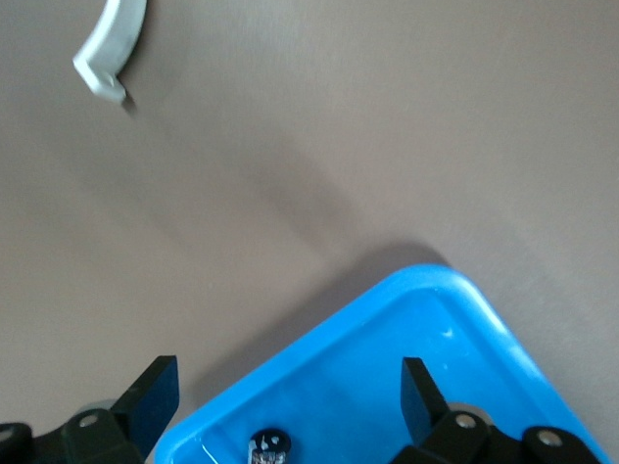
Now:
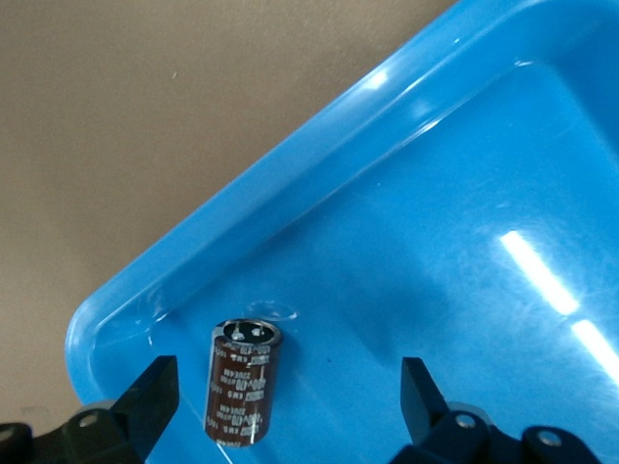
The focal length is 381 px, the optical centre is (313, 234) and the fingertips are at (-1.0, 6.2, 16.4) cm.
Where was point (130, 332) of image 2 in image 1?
[193, 446]
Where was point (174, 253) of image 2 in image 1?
[223, 405]
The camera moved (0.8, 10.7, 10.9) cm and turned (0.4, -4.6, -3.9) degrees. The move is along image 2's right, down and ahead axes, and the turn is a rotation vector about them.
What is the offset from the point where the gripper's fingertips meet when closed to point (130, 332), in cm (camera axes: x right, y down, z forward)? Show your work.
In image 1: (193, 446)
Lens distortion: small
With the camera's turn undone = (193, 446) rotated by (-0.4, 4.6, 3.9) degrees = (212, 437)
Disparity in y = 437 - 332 = 105 px
Pixels from centre = 437 - 234 = 203 px
Depth = (focal length * move down - pixels from centre * move ahead) / disparity = (381 * 10.7 - 203 * 10.9) / 105 = (4076.7 - 2212.7) / 105 = 1864 / 105 = 17.8 cm
Right of the camera = (x - centre x) * depth / focal length = (130 - 313) * 17.8 / 381 = -8.5 cm
Down from the camera = (y - centre y) * depth / focal length = (332 - 234) * 17.8 / 381 = 4.6 cm
From the fingertips = (right, down, depth) - fingertips = (-8.5, 4.6, 17.8) - (-1.0, 6.2, 16.4) = (-7.5, -1.6, 1.4) cm
Between the fingers? no
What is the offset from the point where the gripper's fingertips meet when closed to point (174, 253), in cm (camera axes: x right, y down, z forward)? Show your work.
In image 1: (223, 405)
Lens distortion: small
With the camera's turn undone = (223, 405) rotated by (-0.4, 4.6, 3.9) degrees = (243, 400)
Disparity in y = 400 - 253 = 147 px
Pixels from centre = 400 - 234 = 166 px
Depth = (focal length * move down - pixels from centre * move ahead) / disparity = (381 * 10.7 - 166 * 10.9) / 147 = (4076.7 - 1809.4) / 147 = 2267.3 / 147 = 15.4 cm
Right of the camera = (x - centre x) * depth / focal length = (174 - 313) * 15.4 / 381 = -5.6 cm
Down from the camera = (y - centre y) * depth / focal length = (253 - 234) * 15.4 / 381 = 0.8 cm
From the fingertips = (right, down, depth) - fingertips = (-5.6, 0.8, 15.4) - (-1.0, 6.2, 16.4) = (-4.6, -5.4, -1.0) cm
Between the fingers? no
